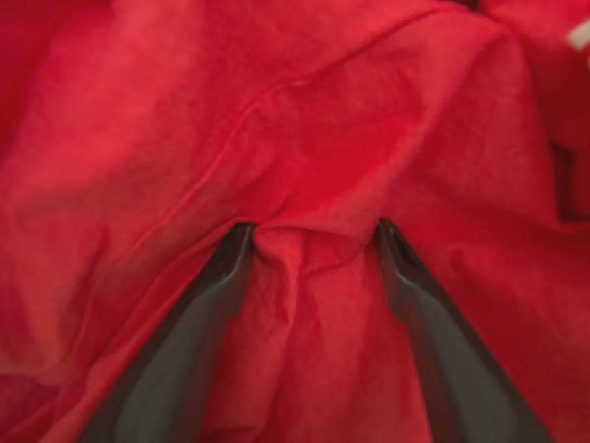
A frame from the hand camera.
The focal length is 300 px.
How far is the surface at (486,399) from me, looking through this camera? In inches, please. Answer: Around 2.1 inches.
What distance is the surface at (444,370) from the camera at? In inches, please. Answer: It's about 2.4 inches away.
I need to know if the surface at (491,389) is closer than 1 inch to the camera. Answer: Nope.
